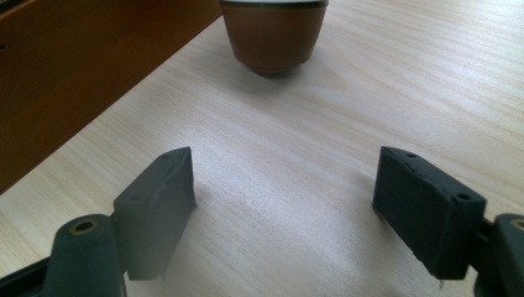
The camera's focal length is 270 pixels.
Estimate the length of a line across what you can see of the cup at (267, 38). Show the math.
Real span ≈ 3.8 cm
Edges: (229, 38), (316, 38)
Span in pixels = 316 − 229 = 87 px
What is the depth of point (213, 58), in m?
0.144
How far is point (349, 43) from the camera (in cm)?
14.9
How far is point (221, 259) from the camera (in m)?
0.096
